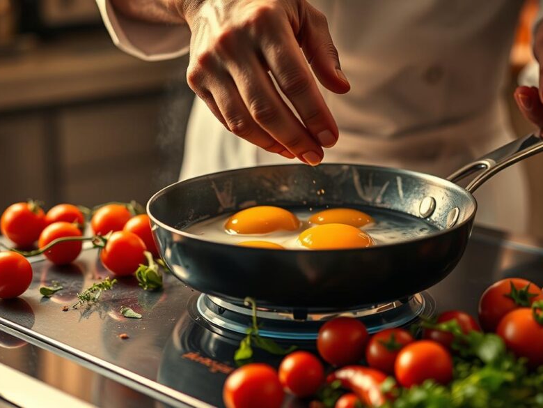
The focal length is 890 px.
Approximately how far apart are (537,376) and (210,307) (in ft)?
1.07

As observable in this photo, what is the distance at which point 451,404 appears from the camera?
0.59 m

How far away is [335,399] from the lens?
674mm

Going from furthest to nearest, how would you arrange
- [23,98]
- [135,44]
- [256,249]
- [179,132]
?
[179,132], [23,98], [135,44], [256,249]

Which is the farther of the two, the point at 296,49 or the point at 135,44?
the point at 135,44

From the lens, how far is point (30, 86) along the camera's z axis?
2.52 meters

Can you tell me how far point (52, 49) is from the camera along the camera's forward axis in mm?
2872

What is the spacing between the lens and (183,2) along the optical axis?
0.95 meters

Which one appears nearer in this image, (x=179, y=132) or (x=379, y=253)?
(x=379, y=253)

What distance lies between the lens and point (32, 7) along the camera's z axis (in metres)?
2.90

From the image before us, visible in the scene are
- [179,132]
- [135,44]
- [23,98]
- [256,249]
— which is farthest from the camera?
[179,132]

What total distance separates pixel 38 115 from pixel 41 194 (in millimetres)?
243

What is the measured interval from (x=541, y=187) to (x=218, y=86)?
217cm

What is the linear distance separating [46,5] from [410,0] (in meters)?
1.85

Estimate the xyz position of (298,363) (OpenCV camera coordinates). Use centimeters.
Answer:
(2, 12, 68)

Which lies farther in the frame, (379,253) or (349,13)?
(349,13)

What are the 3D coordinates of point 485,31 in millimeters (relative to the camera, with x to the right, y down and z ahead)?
(340, -274, 1401)

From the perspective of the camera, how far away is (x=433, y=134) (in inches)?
56.1

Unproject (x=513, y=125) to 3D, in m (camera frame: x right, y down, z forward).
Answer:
(0.76, -0.25, 2.77)

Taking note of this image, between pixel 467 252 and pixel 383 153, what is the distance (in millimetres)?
362

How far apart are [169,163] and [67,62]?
0.59 metres

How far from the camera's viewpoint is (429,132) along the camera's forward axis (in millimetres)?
1427

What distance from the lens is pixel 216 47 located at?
80 cm
